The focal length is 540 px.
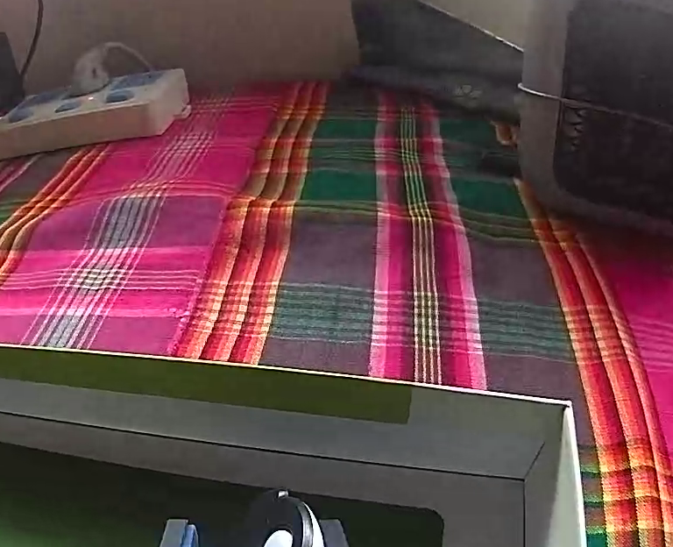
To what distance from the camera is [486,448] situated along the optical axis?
0.127 meters

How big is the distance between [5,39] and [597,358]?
439 mm

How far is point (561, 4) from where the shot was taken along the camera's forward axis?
0.198m

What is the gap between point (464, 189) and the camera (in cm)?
27.2

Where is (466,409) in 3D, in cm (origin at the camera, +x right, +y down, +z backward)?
(3.1, 3.0, -12.1)

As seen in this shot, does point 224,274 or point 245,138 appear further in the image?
point 245,138

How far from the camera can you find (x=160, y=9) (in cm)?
38.7

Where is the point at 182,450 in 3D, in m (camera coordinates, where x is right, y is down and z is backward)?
(-0.043, 0.049, -0.140)

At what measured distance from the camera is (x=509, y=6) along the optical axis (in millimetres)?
360

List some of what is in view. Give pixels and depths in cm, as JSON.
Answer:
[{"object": "box", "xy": [216, 420], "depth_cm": 13.5}]

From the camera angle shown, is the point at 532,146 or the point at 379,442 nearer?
the point at 379,442

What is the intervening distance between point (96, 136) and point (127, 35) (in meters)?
0.127

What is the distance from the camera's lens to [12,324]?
0.194 m

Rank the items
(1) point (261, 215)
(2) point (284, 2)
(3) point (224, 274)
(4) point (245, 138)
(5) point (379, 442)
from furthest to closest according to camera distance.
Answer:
(2) point (284, 2) → (4) point (245, 138) → (1) point (261, 215) → (3) point (224, 274) → (5) point (379, 442)

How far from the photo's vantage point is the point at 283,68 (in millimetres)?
414

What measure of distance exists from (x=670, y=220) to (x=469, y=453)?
7.21 inches

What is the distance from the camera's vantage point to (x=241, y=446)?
13.8cm

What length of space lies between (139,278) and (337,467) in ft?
0.404
